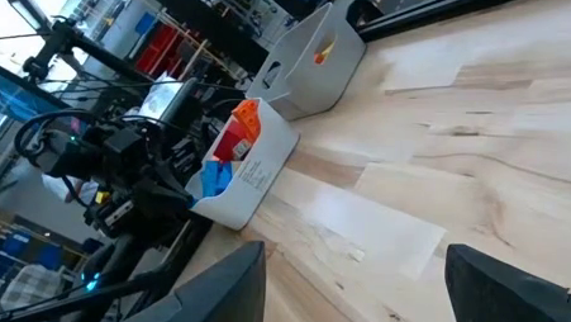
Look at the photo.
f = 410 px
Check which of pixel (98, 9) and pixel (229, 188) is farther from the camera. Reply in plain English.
Pixel (98, 9) is farther.
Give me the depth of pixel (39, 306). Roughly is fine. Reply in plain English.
That's 0.70 m.
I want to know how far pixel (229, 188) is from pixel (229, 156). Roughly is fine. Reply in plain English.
Around 0.07 m.
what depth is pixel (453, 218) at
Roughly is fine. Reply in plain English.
Around 0.29 m.
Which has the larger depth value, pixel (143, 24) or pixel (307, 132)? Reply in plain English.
Pixel (143, 24) is further.
